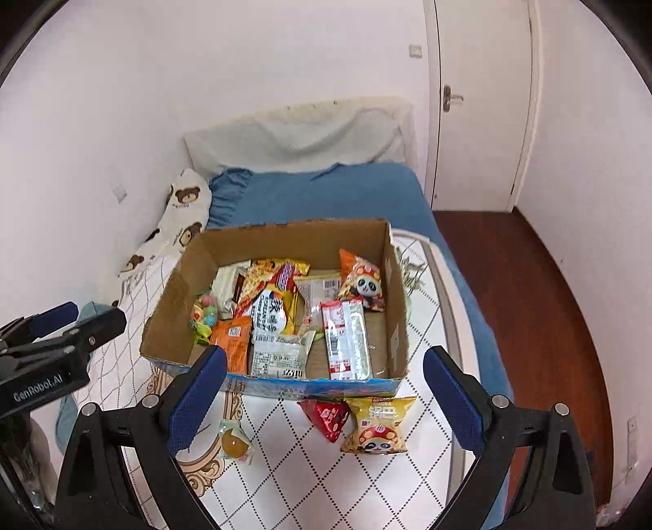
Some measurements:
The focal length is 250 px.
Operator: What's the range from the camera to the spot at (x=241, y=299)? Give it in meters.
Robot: 0.365 meters.
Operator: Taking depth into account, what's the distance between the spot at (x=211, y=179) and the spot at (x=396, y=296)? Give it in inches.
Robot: 58.3 inches.
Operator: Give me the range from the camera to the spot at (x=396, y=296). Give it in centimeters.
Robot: 29.3 centimeters.
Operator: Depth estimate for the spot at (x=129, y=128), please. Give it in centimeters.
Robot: 80.7 centimeters.
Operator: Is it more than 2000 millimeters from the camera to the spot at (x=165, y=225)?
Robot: No.
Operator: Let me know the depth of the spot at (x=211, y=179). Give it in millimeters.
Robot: 1394 millimeters.
